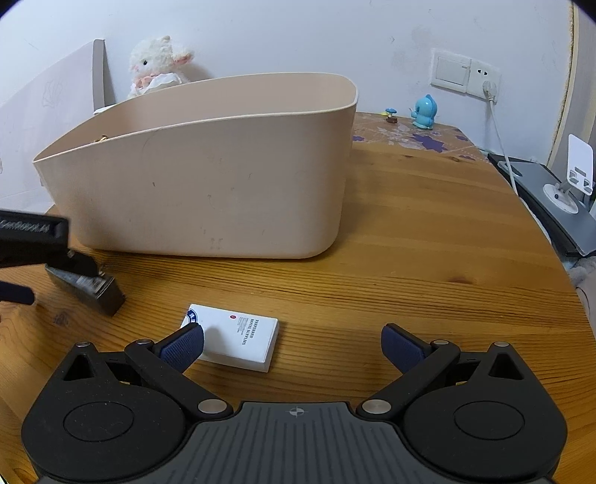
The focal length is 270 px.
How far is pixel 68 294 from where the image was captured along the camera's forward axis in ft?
0.651

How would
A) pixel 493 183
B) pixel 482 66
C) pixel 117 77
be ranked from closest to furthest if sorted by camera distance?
pixel 493 183 → pixel 482 66 → pixel 117 77

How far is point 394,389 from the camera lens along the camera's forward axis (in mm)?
65

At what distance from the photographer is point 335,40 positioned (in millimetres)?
428

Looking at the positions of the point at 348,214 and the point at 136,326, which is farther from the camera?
the point at 348,214

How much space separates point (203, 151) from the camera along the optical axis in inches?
5.20

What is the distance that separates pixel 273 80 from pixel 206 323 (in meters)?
0.268

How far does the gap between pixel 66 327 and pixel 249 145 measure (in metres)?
0.211

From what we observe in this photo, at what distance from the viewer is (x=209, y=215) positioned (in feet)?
0.549

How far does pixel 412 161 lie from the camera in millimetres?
349

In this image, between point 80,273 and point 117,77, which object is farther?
point 117,77

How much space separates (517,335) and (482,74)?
573 mm

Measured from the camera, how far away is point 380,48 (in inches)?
16.62

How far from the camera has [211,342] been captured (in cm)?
15.4

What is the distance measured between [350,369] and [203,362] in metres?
0.090

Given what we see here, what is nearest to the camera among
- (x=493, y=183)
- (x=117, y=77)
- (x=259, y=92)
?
(x=259, y=92)

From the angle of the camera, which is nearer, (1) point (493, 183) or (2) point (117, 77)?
(1) point (493, 183)

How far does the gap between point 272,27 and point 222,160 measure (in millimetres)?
514

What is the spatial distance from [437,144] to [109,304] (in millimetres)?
508

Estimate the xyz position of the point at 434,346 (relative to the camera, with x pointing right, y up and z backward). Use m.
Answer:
(0.051, -0.031, -0.090)

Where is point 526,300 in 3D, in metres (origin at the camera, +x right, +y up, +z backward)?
(0.198, -0.033, -0.177)

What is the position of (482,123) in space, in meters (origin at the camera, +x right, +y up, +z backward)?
(0.434, 0.321, -0.480)

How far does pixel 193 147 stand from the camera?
13.0cm
